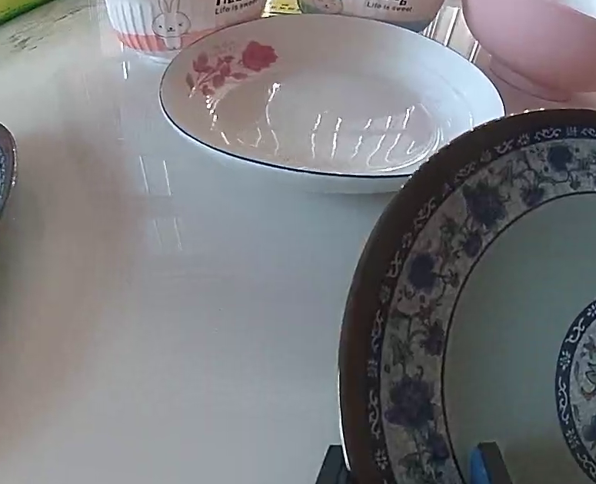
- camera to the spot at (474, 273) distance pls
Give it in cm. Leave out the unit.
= 13.0
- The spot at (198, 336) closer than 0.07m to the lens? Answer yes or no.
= no
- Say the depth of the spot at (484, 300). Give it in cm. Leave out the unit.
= 12.9
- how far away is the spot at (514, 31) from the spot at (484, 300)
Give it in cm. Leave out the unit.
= 20.7
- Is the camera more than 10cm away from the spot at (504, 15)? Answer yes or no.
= yes
